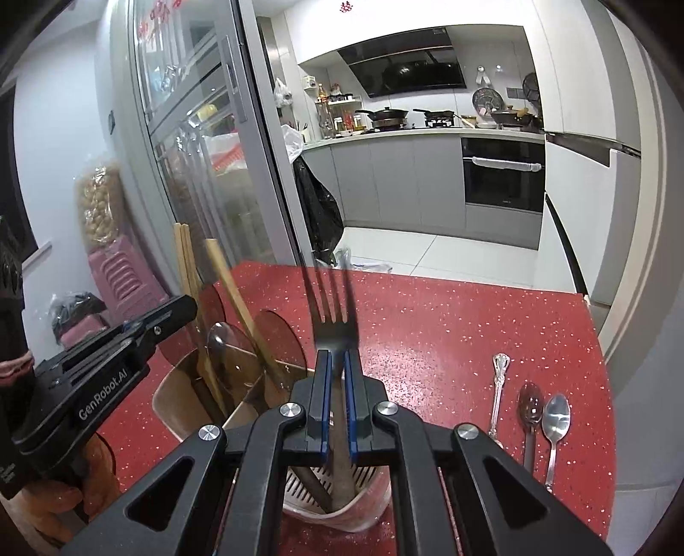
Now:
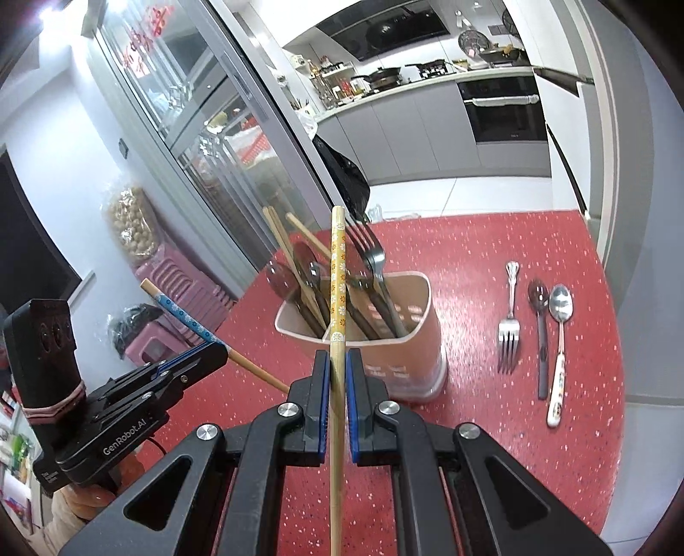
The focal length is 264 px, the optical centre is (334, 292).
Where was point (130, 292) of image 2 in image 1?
[79, 276]
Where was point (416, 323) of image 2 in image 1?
hidden
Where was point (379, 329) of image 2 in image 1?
hidden
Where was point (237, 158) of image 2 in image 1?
[209, 161]
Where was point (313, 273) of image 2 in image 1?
[217, 338]
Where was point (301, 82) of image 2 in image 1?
[306, 104]
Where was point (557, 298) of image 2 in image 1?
[553, 412]
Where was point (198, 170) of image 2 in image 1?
[171, 166]
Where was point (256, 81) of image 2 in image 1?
[247, 77]
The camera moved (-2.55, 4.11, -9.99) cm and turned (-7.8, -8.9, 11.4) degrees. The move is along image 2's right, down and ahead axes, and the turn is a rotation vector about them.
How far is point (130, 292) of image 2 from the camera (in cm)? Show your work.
Same point in image 1: (79, 276)
Lens distortion: too large to triangulate
Depth by eye ~ 125.9 cm
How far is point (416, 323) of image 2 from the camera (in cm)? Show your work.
Same point in image 1: hidden, so can't triangulate
Depth by eye ~ 27.6 cm
